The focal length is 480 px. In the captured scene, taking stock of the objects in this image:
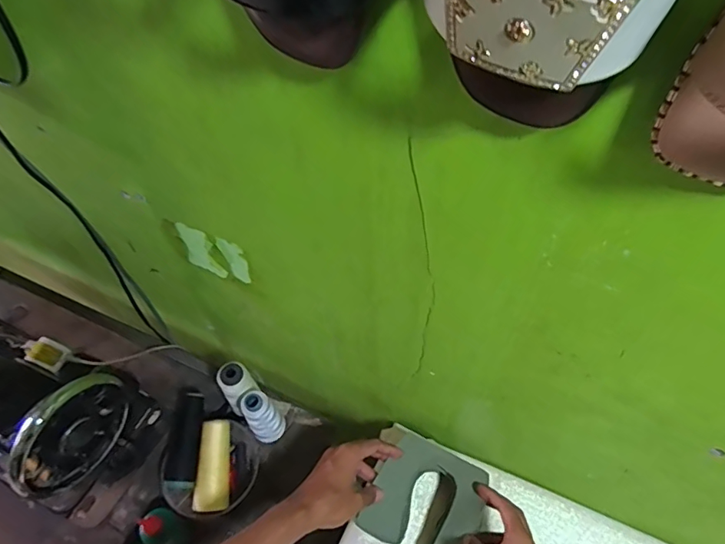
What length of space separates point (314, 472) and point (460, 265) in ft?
1.053

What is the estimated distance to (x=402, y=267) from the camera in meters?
0.396

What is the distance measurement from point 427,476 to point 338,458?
17.5cm

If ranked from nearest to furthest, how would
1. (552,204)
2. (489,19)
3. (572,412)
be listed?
1. (489,19)
2. (552,204)
3. (572,412)

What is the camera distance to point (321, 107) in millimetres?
305

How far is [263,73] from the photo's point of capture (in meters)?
0.304

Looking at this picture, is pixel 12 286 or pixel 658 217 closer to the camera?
pixel 658 217

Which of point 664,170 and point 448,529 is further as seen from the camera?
point 448,529

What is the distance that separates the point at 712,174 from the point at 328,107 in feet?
0.685

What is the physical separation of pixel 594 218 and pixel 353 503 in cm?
40.8

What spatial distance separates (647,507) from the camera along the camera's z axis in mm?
558

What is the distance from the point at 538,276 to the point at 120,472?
63.8cm

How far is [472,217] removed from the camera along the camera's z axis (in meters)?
0.316

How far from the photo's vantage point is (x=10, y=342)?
80.0 centimetres

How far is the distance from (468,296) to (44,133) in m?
0.461

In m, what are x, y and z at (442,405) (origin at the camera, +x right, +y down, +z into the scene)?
(0.103, 0.168, 0.610)

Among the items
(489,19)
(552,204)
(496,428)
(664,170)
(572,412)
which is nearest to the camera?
(489,19)

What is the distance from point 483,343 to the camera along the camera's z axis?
42.9cm

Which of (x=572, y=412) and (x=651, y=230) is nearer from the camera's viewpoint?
(x=651, y=230)

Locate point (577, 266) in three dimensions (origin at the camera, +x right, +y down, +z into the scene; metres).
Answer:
(0.138, -0.004, 0.305)

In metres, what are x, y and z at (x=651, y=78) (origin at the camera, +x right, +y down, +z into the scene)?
(0.123, -0.082, 0.200)

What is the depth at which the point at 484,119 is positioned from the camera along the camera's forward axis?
25.2 cm

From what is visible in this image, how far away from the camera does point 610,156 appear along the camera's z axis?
0.772 feet
